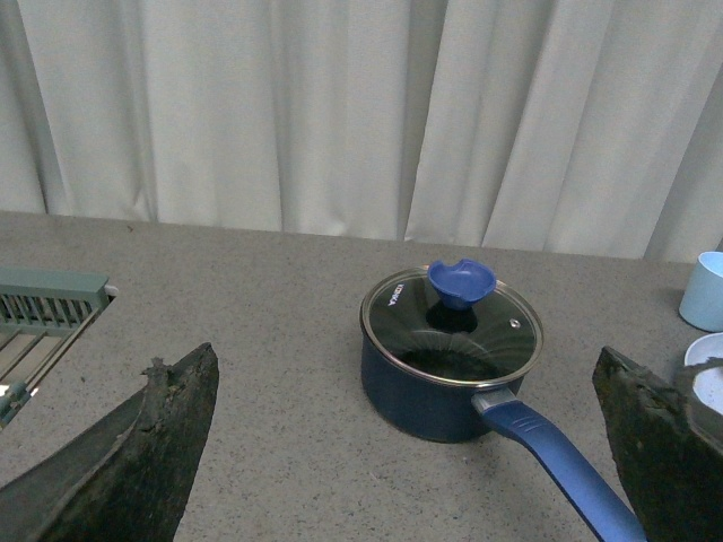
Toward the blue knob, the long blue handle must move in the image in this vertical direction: up.
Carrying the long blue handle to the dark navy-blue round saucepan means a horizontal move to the left in the frame.
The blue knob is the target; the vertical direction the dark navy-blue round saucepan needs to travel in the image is up.
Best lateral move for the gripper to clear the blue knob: left.
